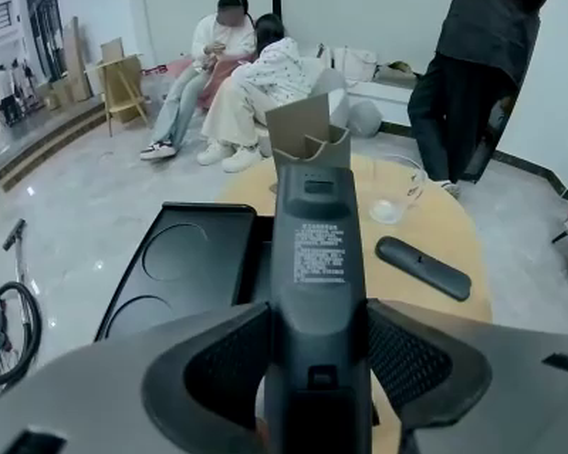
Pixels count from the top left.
If I'm looking through this camera, how far away is the dark remote control at 425,268 (centimetres)? A rough figure will do. Return JSON. -> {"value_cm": 27}
For the log: distance between pixel 466,97 and the dark remote control at 425,268 (centimetres)? A rough figure will do. Return JSON. -> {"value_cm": 68}
Which lies at a shorter distance from the camera: pixel 284,4 or pixel 114,230? Return JSON. -> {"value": "pixel 114,230"}
If I drew a straight line from pixel 284,4 to pixel 286,219, how long would it be (centimetres)? A rough figure will do. Return JSON. -> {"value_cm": 216}
Please estimate how far pixel 388,388 lies from pixel 114,230. In centimetres, please. A rough figure will do. Return JSON. -> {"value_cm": 130}
Camera distance of pixel 388,388 (centimetres)? A rough figure will do. Return JSON. -> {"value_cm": 7}
Tell me the distance between the camera and pixel 145,48. In centimetres, please. A rough figure will do. Return JSON. -> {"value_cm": 187}
is pixel 466,97 nearer to camera compared to pixel 260,129
Return JSON. -> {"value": true}
